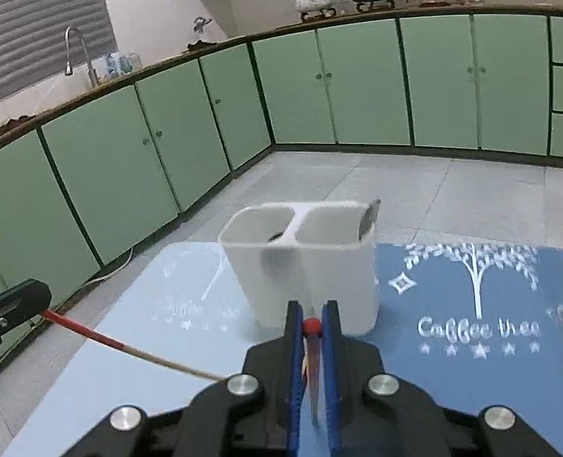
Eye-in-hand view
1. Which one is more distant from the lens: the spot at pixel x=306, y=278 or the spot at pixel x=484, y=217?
Comparing how far the spot at pixel x=306, y=278 and the spot at pixel x=484, y=217 are from the camera, the farther is the spot at pixel x=484, y=217.
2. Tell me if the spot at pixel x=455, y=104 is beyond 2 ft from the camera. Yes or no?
yes
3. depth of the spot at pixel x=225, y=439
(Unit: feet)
The camera is separated from the spot at pixel x=225, y=439 by 0.2 ft.
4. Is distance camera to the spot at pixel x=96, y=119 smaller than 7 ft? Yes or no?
yes
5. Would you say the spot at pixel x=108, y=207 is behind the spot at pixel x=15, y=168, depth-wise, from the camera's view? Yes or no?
yes
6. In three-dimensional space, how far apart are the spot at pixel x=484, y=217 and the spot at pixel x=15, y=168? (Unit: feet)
The 3D distance between the spot at pixel x=484, y=217 and the spot at pixel x=15, y=168 comes to 6.1 ft.
